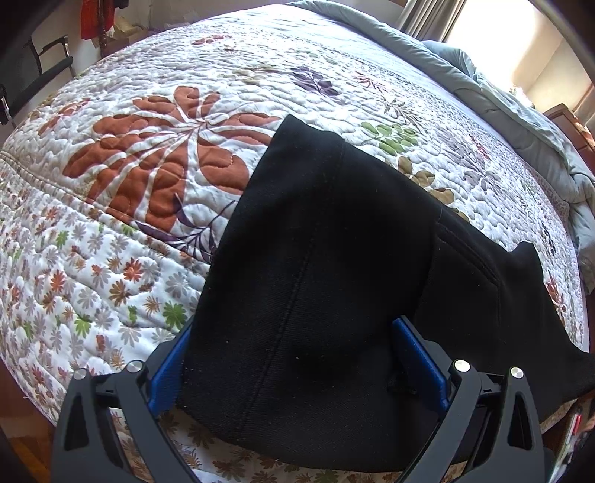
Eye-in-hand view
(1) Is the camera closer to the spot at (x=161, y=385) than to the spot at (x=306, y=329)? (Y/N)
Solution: Y
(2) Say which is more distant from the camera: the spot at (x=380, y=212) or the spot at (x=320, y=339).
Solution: Given the spot at (x=380, y=212) and the spot at (x=320, y=339), the farther one from the lens is the spot at (x=380, y=212).
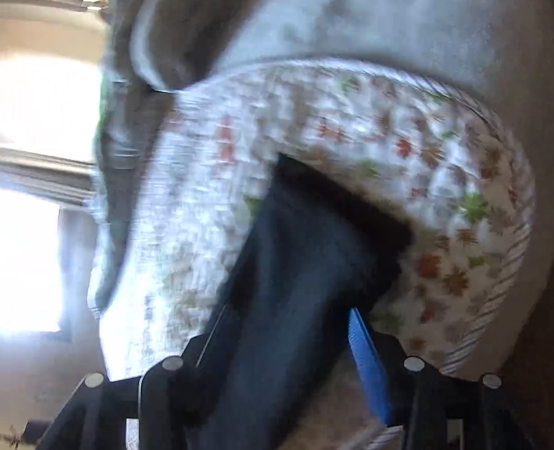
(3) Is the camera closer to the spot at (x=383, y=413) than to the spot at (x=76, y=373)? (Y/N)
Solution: Y
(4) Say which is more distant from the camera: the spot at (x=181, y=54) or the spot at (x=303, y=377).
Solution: Given the spot at (x=181, y=54) and the spot at (x=303, y=377), the farther one from the lens is the spot at (x=181, y=54).
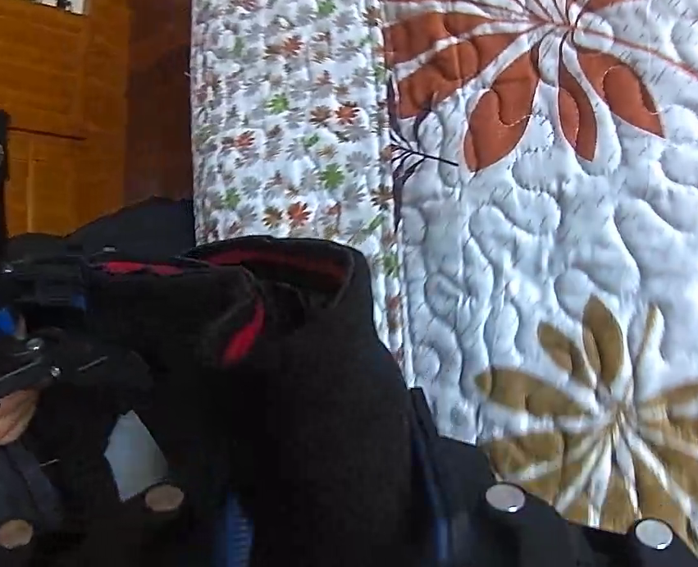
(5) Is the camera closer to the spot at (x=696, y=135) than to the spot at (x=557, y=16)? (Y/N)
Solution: Y
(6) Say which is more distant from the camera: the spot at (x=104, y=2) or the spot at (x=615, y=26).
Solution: Given the spot at (x=104, y=2) and the spot at (x=615, y=26), the farther one from the lens is the spot at (x=104, y=2).
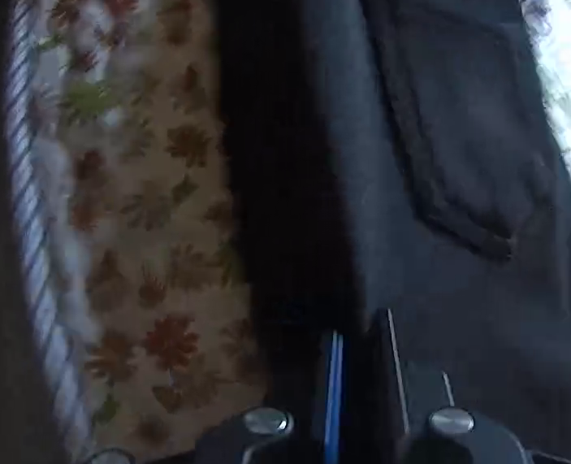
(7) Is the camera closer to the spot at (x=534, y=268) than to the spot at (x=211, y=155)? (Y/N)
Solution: N
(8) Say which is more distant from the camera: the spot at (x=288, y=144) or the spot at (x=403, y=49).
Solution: Given the spot at (x=288, y=144) and the spot at (x=403, y=49), the farther one from the lens is the spot at (x=403, y=49).
